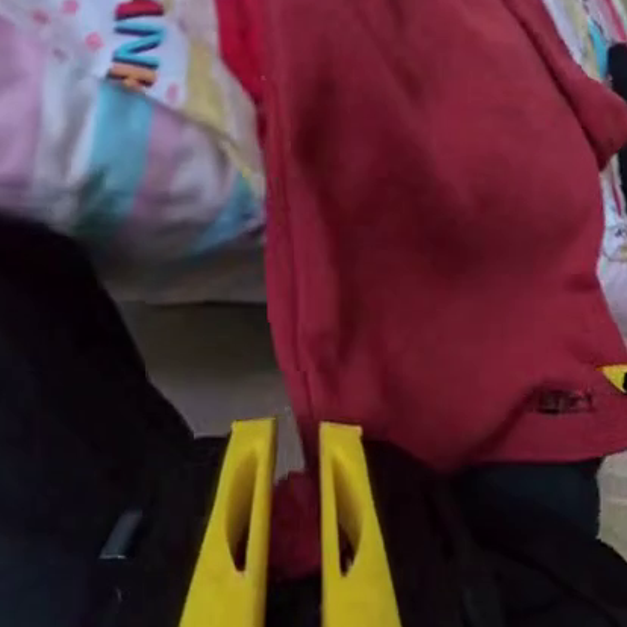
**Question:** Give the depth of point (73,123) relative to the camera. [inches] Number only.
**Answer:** 7

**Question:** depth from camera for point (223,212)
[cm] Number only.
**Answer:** 24

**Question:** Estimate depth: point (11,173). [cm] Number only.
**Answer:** 16

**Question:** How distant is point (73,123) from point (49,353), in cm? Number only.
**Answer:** 11

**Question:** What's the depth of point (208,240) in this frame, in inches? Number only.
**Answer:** 10

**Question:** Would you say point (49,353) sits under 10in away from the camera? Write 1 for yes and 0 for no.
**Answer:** 1

